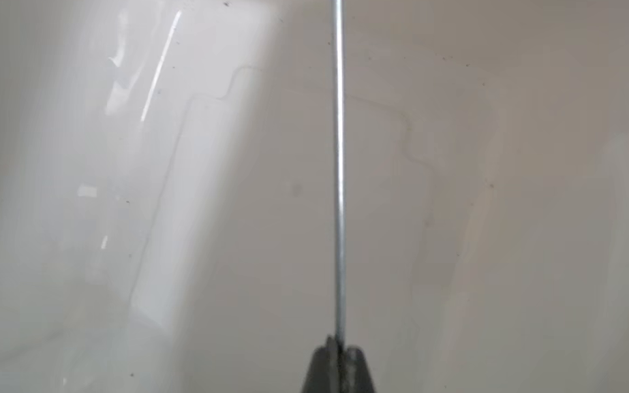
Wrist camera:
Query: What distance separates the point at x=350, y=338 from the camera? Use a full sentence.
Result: In camera coordinates, the point at x=350, y=338 has a depth of 0.24 m.
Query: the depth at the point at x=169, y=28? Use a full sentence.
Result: The scene depth at the point at x=169, y=28 is 0.25 m.
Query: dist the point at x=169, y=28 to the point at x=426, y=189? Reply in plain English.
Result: Straight-line distance, the point at x=169, y=28 to the point at x=426, y=189: 0.16 m.
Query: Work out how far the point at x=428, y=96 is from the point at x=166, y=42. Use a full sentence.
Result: The 3D distance between the point at x=428, y=96 and the point at x=166, y=42 comes to 0.15 m.
